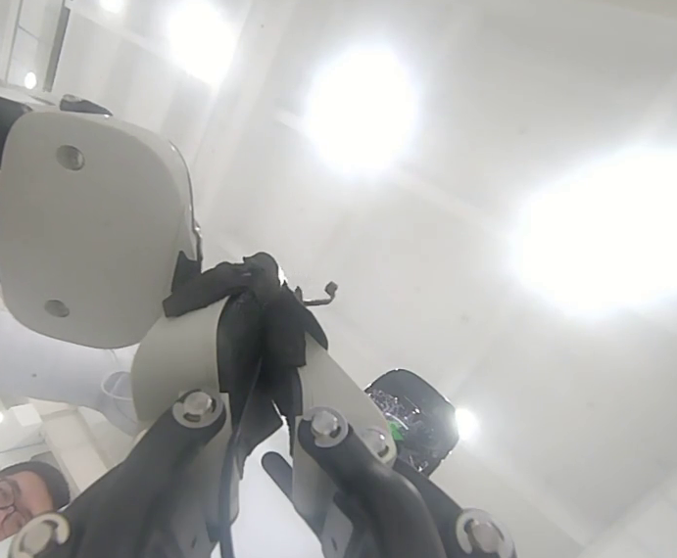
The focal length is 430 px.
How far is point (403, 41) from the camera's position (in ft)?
16.045

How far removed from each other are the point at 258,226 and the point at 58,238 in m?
5.309

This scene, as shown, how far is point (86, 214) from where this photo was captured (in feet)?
0.314

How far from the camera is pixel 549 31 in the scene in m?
4.652

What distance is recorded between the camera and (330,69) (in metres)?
5.040

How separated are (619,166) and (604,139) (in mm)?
286

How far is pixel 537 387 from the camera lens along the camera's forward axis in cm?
480.2

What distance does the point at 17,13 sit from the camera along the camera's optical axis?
4.990m

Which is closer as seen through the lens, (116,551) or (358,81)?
(116,551)

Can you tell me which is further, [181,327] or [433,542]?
[181,327]

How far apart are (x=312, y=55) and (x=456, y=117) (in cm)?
171.3

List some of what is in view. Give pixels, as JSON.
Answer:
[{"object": "zip tie", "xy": [227, 544]}]

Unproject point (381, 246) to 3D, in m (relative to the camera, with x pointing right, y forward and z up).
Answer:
(0.416, 5.074, 0.334)

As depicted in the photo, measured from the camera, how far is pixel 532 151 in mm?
4726

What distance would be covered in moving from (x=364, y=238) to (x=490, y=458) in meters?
2.775

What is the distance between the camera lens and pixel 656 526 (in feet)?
14.324

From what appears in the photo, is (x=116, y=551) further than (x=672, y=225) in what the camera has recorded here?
No

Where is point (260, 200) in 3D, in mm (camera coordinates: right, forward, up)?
(-1001, 5251, 922)
